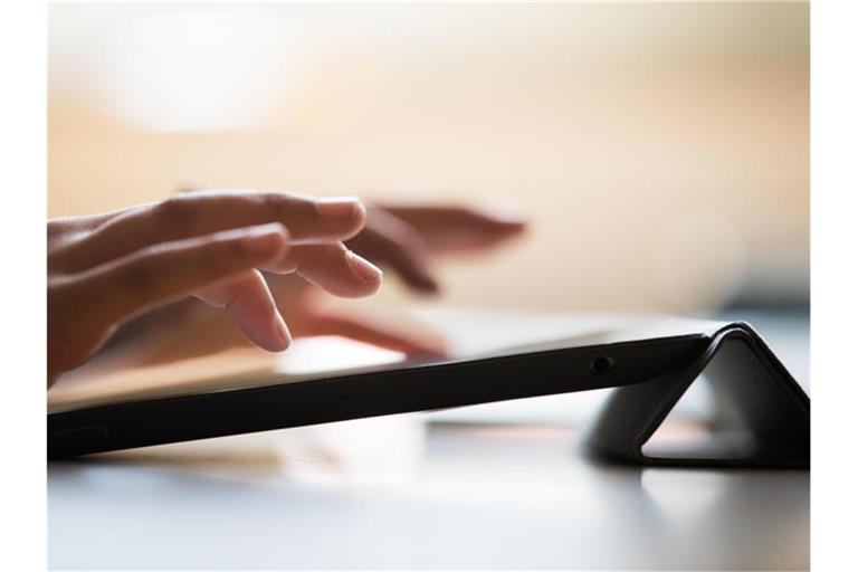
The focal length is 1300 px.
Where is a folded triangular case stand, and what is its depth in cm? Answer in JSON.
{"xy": [736, 421], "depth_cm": 35.8}
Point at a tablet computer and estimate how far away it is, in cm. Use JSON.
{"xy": [350, 383], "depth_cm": 32.3}
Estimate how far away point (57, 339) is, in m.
0.336
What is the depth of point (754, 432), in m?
0.352
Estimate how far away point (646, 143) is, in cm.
43.1
